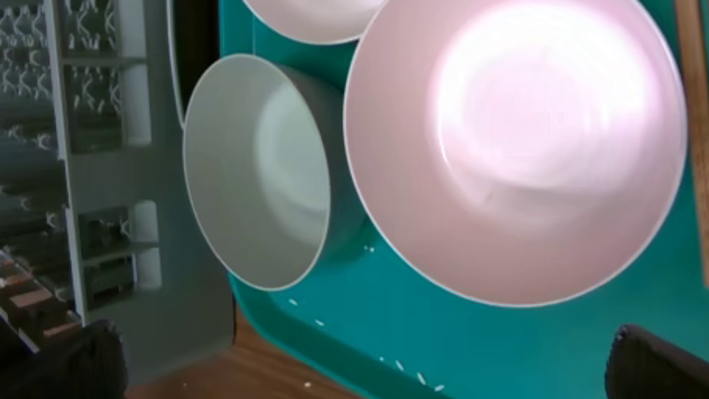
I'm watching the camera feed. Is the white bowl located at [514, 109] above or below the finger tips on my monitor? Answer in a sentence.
The white bowl located at [514, 109] appears above the finger tips in the image.
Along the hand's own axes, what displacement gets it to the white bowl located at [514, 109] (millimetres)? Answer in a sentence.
You'd move 61 mm right, 6 mm up and 126 mm forward.
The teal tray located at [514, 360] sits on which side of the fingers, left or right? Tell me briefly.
Right.
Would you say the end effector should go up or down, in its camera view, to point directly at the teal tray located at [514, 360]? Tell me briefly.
Down, toward the teal tray located at [514, 360].
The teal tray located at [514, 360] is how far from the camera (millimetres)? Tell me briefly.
Around 227 mm.
